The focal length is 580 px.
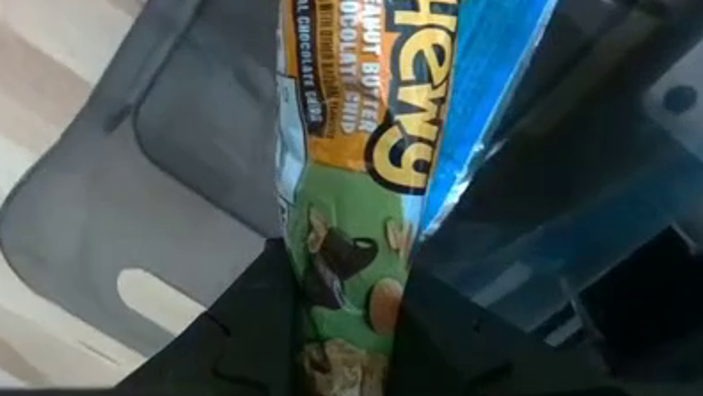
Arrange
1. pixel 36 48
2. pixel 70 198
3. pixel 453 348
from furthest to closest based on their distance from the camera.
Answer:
1. pixel 70 198
2. pixel 36 48
3. pixel 453 348

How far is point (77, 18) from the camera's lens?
0.661 feet

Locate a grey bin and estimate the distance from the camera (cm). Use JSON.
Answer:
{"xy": [164, 158], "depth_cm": 22.9}

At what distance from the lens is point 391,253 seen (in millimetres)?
79

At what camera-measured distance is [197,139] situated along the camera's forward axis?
22.4 cm

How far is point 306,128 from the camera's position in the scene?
0.257ft

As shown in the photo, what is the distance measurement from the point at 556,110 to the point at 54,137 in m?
0.197

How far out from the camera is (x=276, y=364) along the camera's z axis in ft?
0.208

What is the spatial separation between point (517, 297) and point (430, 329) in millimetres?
166

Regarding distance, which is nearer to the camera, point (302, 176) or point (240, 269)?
point (302, 176)

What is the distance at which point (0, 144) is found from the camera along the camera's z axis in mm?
227

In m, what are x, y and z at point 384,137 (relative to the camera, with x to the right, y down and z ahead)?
(0.004, -0.008, 0.076)

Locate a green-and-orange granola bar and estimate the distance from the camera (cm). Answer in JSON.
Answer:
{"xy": [368, 86], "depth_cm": 7.5}

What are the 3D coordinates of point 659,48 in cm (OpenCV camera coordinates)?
(10.0, -4.9, 19.8)

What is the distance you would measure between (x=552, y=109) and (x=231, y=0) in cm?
12.2

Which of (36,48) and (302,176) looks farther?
(36,48)

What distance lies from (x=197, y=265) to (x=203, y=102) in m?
0.078

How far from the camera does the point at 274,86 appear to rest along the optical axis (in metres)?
0.214

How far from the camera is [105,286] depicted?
263 mm
